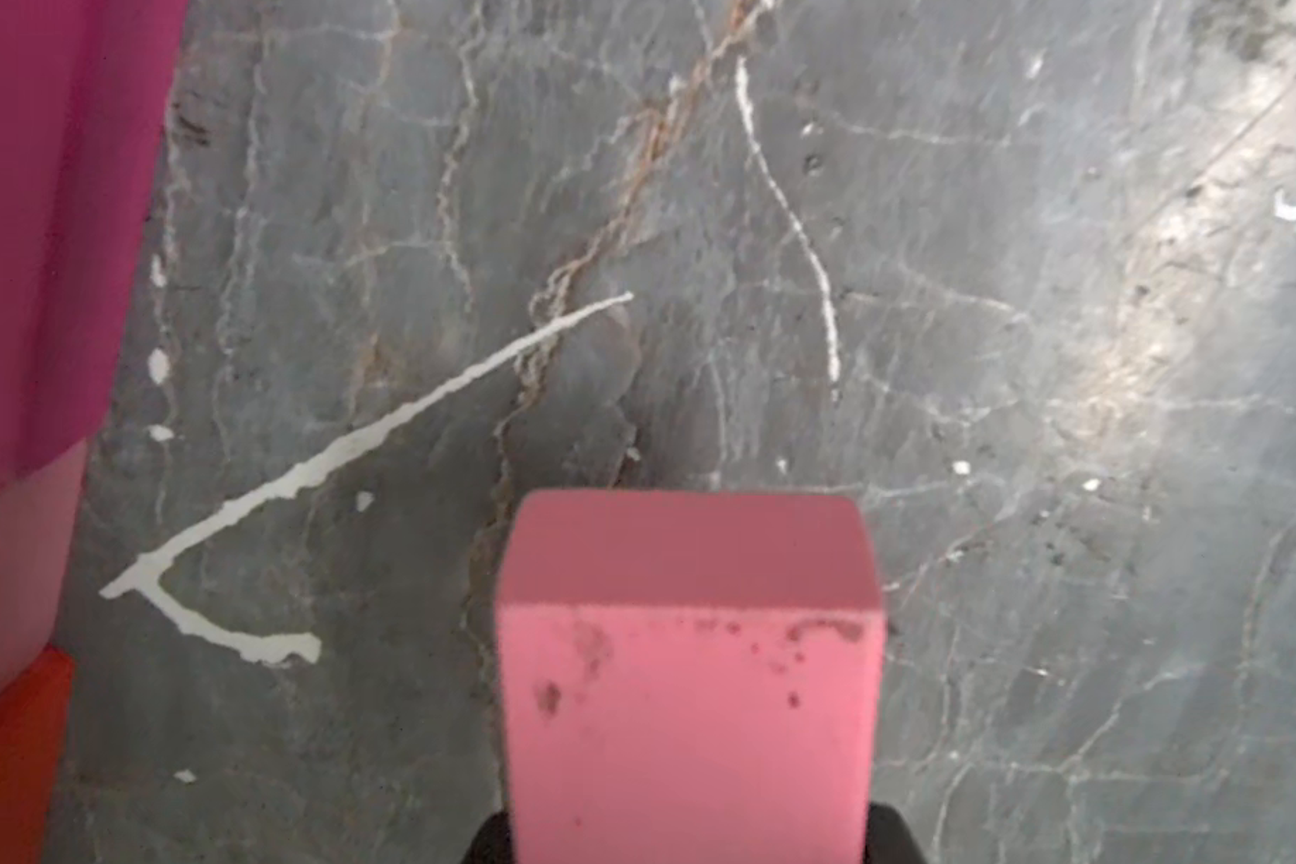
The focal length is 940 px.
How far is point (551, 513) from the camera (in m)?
0.08
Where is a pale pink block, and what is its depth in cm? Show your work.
Location: (691, 614)
Edge pixels: (512, 814), (864, 820)
Apparent span = sqrt((864 - 512)^2 + (820 - 814)^2) = 352 px
Actual span ≈ 2.7 cm
Distance = focal length * actual span / apparent span = 940 * 2.7 / 352 = 7.2 cm
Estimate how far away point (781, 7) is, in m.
0.09
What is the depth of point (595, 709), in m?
0.07
